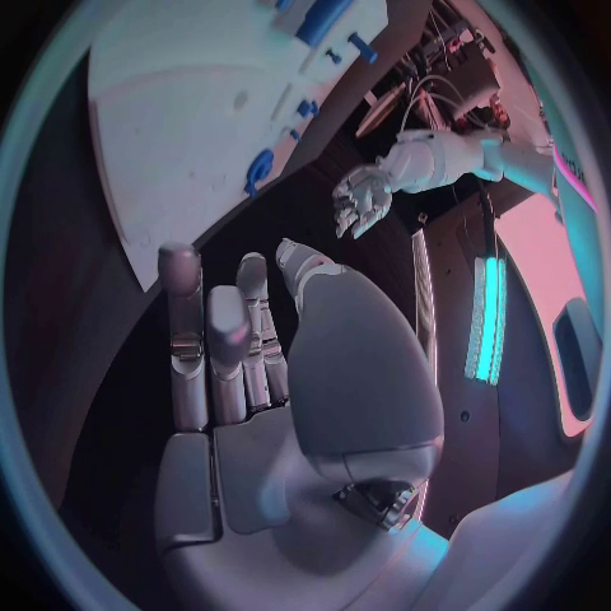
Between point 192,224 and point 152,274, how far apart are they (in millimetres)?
82

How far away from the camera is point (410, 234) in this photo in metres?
2.826

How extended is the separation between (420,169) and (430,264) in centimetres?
271.6

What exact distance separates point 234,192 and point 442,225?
134.11 inches

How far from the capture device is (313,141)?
444 mm

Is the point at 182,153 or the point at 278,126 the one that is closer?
the point at 182,153

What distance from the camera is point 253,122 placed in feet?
0.530

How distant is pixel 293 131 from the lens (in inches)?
9.39

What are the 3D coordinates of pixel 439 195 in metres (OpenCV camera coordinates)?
(2.463, -1.550, 2.198)

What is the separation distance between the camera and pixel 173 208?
149 millimetres

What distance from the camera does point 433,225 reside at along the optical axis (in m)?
2.457

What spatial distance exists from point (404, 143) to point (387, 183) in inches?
3.33

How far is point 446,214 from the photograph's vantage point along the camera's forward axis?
7.403 feet

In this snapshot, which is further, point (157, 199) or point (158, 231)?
point (158, 231)

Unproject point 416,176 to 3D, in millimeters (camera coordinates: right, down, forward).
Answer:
(236, -209, 263)

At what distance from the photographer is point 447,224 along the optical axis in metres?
2.159

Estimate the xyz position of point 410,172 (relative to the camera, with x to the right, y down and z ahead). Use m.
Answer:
(0.221, -0.214, 0.264)

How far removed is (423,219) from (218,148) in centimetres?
355.7

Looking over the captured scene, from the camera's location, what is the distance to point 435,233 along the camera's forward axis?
2337 millimetres

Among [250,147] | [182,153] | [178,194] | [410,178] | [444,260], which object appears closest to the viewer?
[182,153]

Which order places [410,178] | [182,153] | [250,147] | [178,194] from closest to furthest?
[182,153] < [178,194] < [250,147] < [410,178]

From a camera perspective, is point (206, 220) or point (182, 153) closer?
point (182, 153)

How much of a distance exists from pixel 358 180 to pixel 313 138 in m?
0.205
